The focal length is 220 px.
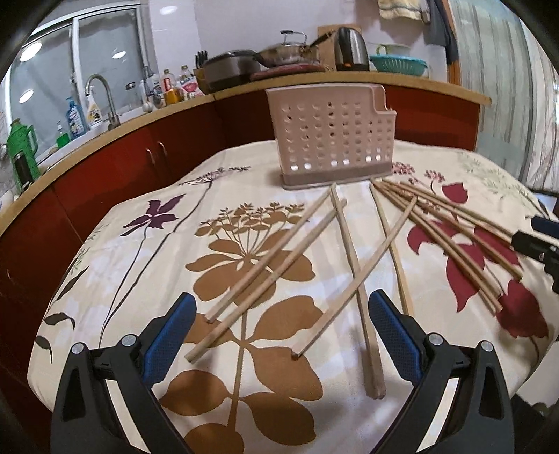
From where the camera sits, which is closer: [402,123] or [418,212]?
[418,212]

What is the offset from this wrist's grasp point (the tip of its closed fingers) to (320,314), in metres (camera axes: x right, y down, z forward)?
(0.030, 0.025, 0.022)

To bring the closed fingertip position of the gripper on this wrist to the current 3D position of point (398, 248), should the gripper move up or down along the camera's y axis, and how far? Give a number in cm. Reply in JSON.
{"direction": "up", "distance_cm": 2.2}

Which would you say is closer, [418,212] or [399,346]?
[399,346]

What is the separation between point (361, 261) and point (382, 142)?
19.7cm

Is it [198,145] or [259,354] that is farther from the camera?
[198,145]

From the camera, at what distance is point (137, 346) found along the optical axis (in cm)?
6.2

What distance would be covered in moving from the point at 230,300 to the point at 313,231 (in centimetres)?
10.9

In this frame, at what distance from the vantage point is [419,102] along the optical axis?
0.49 metres

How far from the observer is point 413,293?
148 mm

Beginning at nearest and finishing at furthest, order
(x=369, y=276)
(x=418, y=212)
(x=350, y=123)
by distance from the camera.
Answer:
(x=369, y=276), (x=418, y=212), (x=350, y=123)

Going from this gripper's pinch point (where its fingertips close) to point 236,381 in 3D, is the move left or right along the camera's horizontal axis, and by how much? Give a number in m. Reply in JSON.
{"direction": "left", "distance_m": 0.030}

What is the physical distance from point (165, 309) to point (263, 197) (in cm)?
19.8

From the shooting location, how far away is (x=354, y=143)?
265 millimetres

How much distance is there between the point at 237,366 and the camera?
0.13 metres

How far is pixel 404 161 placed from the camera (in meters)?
0.35

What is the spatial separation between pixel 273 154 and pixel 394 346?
476 mm

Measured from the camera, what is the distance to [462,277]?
14.4 cm

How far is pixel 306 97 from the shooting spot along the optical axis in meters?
0.22

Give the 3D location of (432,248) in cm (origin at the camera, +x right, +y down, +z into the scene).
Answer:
(15.4, 1.4, 17.8)

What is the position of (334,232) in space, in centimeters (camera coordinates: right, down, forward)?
(5.7, -0.3, 22.3)

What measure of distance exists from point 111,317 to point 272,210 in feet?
0.78

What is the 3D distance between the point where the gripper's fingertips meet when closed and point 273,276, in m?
0.05

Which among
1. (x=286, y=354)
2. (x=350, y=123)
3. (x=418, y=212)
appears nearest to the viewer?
(x=286, y=354)

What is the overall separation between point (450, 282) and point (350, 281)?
9.9 cm

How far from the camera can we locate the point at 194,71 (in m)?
0.94

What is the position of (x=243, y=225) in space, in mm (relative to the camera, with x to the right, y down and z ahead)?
(-45, -12, 256)
